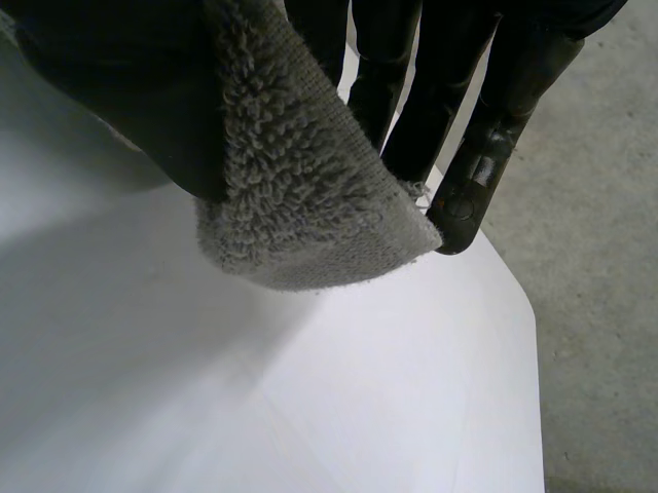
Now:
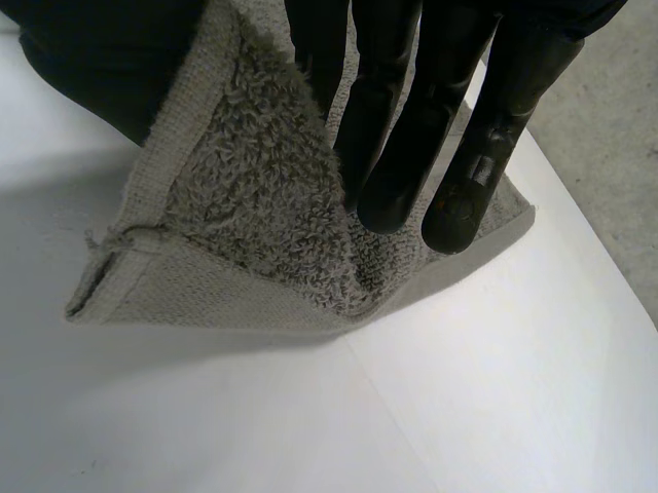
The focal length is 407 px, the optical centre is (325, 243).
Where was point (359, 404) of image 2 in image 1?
[240, 397]
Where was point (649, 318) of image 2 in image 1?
[522, 291]
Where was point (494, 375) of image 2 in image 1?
[371, 357]
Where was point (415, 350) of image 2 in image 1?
[295, 345]
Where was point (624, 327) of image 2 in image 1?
[498, 301]
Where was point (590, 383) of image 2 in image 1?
[464, 353]
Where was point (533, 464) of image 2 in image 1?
[407, 427]
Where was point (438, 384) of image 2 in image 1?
[317, 371]
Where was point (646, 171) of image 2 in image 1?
[508, 165]
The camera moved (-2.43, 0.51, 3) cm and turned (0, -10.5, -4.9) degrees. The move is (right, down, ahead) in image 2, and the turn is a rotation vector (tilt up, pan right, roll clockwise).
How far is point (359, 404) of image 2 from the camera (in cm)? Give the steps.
In image 1: (240, 397)
Lens distortion: small
With the camera's turn undone = (240, 397) rotated by (0, 10.5, 4.9) degrees = (303, 389)
Shift in x = 303 − 359 = -56 px
Pixels from centre = 303 − 325 = -22 px
Depth = (focal length × move right − pixels from centre × move ahead) / shift = (407 × (-2.43) − (-22) × 3) / (-56) = (-989.01 − (-66)) / (-56) = -923.01 / (-56) = 16.5 cm
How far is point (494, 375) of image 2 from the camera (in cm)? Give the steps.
In image 1: (371, 357)
Lens distortion: small
With the camera's turn undone = (371, 357) rotated by (0, 10.5, 4.9) degrees = (438, 368)
Shift in x = 438 − 494 = -56 px
Pixels from centre = 438 − 325 = 113 px
Depth = (focal length × move right − pixels from centre × move ahead) / shift = (407 × (-2.43) − 113 × 3) / (-56) = (-989.01 − 339) / (-56) = -1328.01 / (-56) = 23.7 cm
